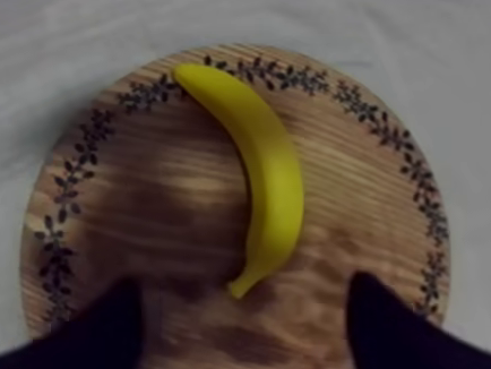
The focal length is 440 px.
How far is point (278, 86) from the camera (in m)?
0.300
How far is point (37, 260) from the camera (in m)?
0.243
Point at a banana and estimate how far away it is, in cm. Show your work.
Pixel: (248, 118)
Opposite edges: (224, 72), (275, 270)
Apparent size = √((275 − 224)² + (270 − 72)²) = 204 px
True size ≈ 12.6 cm
Distance = focal length × true size ÷ apparent size = 440 × 12.6 ÷ 204 = 27.2 cm
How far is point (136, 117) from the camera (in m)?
0.272
